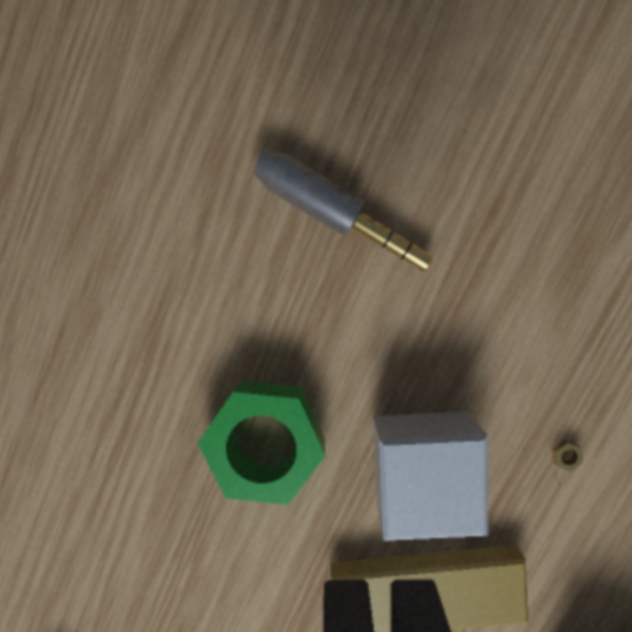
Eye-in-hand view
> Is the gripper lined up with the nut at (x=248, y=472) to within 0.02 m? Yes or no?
No
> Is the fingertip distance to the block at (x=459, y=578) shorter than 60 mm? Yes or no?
No
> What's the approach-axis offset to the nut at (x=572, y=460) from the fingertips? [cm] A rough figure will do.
11 cm
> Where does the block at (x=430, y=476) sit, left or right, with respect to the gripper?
Right
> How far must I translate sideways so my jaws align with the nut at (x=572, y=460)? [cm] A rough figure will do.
Right: 8 cm
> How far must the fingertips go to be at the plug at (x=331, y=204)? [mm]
132 mm
